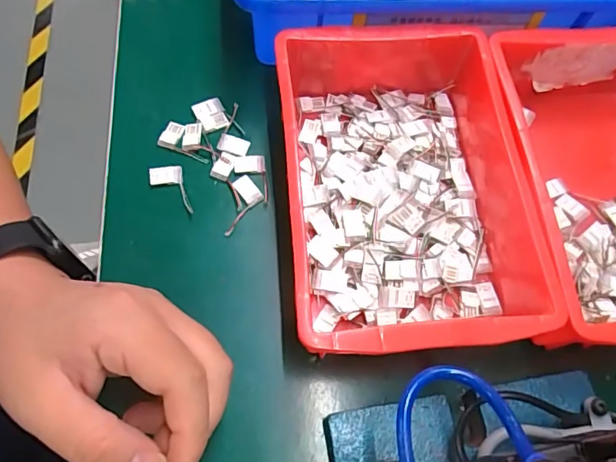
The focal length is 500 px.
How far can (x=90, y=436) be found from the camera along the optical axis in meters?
0.20

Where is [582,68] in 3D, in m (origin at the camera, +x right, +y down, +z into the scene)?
(0.180, -0.107, 0.330)

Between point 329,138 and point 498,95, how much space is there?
0.11 metres

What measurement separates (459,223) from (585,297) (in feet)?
0.27

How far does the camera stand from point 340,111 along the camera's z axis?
0.34 metres

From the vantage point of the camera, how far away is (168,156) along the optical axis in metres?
0.33

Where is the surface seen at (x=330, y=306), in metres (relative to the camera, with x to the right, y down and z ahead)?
(0.013, 0.044, 0.295)

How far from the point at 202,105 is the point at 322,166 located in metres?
0.09

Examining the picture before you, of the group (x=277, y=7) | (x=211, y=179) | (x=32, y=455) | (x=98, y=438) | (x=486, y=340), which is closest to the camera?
(x=98, y=438)

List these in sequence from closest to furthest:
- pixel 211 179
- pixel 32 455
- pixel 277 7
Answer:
pixel 277 7
pixel 211 179
pixel 32 455

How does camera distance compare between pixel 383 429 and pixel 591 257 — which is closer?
pixel 383 429

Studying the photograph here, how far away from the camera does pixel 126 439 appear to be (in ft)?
0.69

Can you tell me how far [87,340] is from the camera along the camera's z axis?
0.21 m

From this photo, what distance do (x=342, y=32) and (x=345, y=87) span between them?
47 millimetres

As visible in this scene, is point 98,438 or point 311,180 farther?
point 311,180

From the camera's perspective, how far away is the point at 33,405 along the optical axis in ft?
0.68

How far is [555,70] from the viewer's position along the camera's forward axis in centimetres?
33.2

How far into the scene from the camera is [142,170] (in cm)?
32.4

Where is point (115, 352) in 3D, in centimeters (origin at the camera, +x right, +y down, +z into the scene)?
(-8.0, 5.1, 21.1)

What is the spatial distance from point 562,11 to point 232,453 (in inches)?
12.93

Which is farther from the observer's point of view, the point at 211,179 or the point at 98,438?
the point at 211,179

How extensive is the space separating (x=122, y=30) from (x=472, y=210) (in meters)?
0.28

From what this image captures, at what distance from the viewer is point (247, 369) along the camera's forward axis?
284mm
